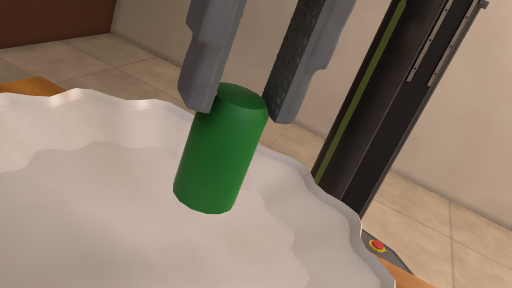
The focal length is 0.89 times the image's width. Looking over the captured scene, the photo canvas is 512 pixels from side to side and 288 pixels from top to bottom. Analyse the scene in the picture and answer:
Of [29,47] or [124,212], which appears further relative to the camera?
[29,47]

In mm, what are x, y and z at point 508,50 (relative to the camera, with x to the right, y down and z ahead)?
(1131, -419, 2053)

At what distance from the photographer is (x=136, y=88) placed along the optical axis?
2.221 metres

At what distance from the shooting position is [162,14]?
2607 mm

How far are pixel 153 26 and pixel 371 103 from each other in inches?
78.45

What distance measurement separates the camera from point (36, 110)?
30.2 cm

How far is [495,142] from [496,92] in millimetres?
243

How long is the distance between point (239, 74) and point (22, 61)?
107.7 centimetres

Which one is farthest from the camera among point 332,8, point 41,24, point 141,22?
point 141,22

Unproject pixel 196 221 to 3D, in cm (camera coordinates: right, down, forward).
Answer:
(-3.6, 4.7, 27.8)

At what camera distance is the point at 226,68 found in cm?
256.9

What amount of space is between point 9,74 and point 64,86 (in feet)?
0.706

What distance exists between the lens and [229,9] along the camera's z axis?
16.8 centimetres

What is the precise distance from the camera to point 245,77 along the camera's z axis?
254.5cm

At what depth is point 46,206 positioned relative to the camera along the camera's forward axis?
0.803ft

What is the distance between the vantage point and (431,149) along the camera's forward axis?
7.571ft

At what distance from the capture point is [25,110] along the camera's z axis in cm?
29.8

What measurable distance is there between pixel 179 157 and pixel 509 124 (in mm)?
2199

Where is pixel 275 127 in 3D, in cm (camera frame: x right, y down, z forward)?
(10.2, -8.6, 239.6)

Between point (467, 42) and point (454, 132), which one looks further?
point (454, 132)

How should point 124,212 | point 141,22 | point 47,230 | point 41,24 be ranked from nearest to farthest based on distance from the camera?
point 47,230
point 124,212
point 41,24
point 141,22

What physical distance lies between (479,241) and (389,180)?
487mm

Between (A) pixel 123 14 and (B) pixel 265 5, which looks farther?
(A) pixel 123 14
